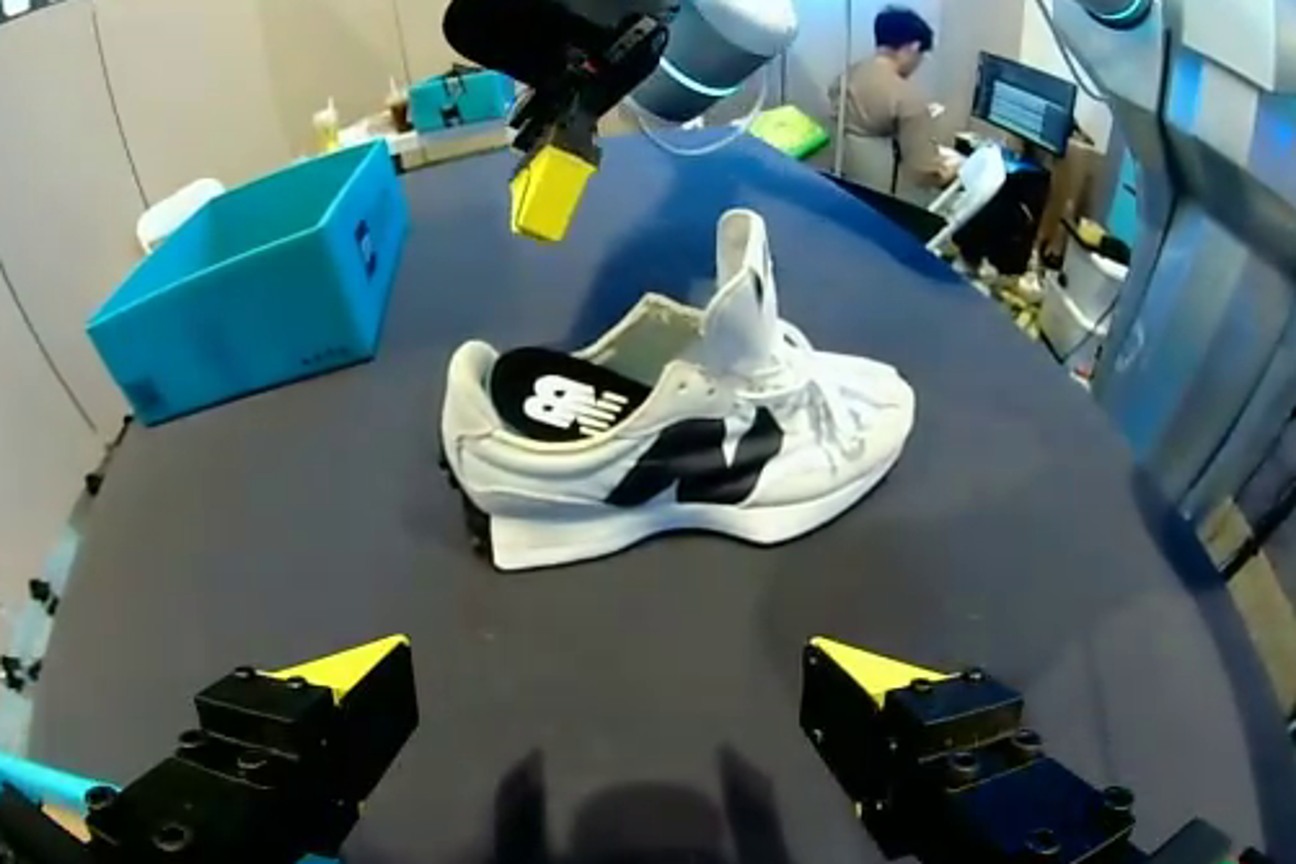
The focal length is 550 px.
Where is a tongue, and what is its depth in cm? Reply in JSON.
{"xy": [741, 316], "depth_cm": 23.1}
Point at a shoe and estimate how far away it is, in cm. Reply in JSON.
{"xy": [702, 420], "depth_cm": 26.3}
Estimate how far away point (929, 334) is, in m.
0.444
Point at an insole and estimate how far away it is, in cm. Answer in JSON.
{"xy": [557, 399], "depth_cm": 28.1}
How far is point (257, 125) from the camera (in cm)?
186.1
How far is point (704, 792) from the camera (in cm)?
21.2
